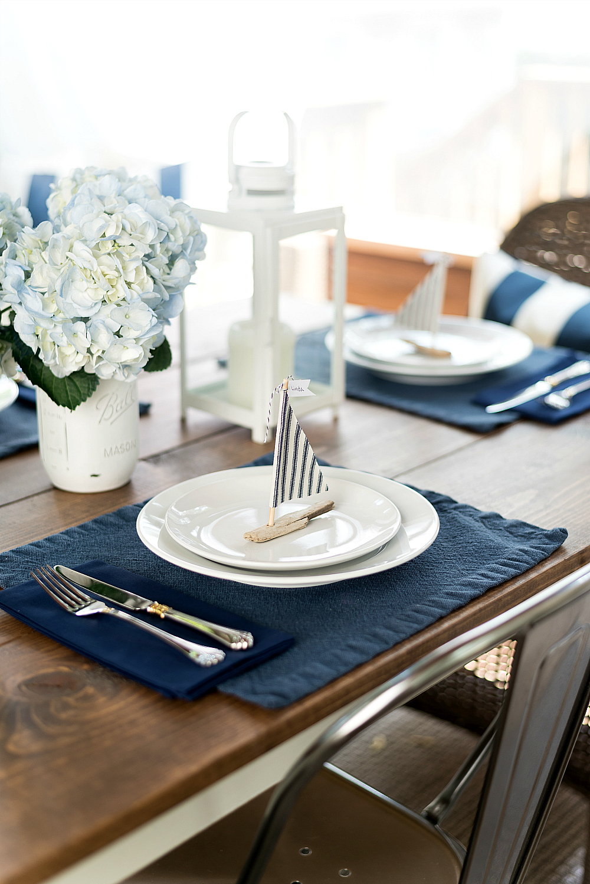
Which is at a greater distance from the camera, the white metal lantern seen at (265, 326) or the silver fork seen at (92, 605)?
The white metal lantern.
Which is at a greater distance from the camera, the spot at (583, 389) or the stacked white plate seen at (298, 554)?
The spot at (583, 389).
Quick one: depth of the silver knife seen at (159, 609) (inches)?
44.0 inches.
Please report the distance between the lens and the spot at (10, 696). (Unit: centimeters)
104.2 centimeters.
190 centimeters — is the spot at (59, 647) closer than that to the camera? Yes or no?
Yes.
